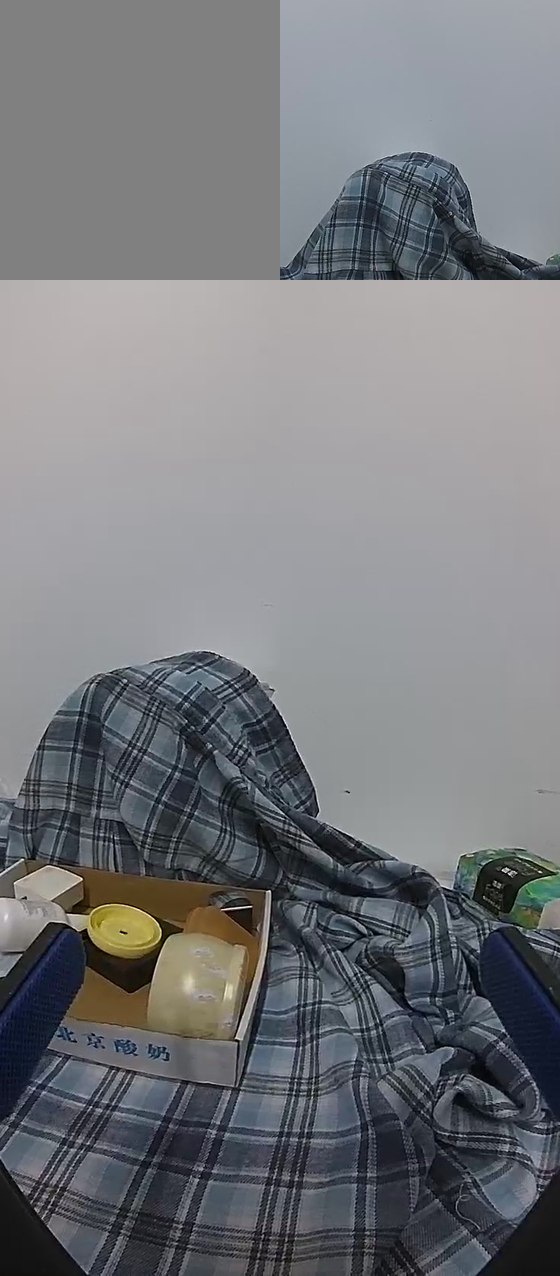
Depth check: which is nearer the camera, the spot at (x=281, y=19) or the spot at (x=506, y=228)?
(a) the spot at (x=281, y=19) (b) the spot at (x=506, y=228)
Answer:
a
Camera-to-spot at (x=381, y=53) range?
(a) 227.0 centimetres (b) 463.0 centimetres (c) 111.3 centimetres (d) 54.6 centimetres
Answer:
d
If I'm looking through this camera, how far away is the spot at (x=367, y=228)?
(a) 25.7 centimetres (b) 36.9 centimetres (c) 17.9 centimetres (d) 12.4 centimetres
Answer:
b
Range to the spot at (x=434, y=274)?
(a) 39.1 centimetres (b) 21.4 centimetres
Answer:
a
